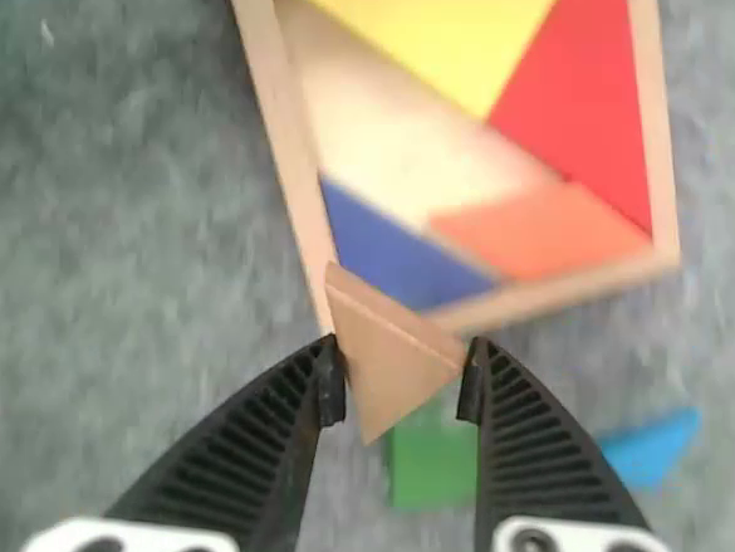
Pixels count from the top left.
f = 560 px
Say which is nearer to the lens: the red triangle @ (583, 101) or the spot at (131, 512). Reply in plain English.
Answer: The spot at (131, 512) is nearer the lens.
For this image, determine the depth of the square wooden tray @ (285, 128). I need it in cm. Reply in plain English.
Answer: Somewhere near 15.7 centimetres.
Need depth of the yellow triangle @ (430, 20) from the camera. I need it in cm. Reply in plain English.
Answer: 15.5 centimetres.
